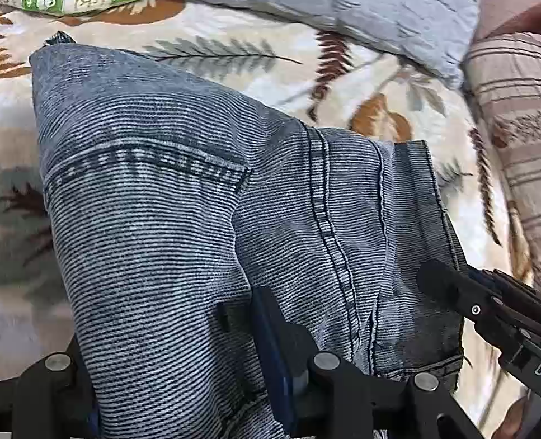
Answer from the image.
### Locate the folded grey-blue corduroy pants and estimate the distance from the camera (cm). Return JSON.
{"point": [186, 198], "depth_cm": 10.0}

